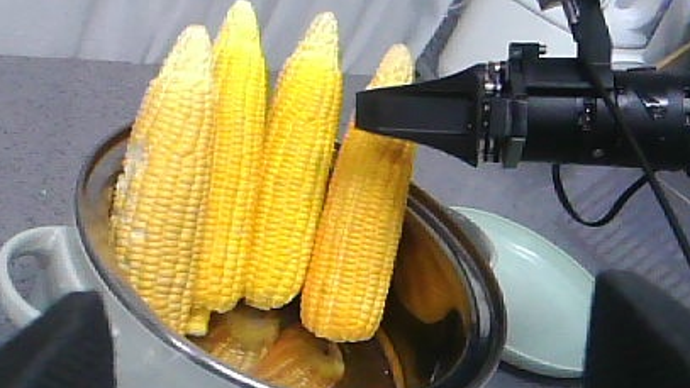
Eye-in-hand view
The cob located at (350, 275) lies ahead of the gripper tips, along the gripper axis, by 12.8 inches.
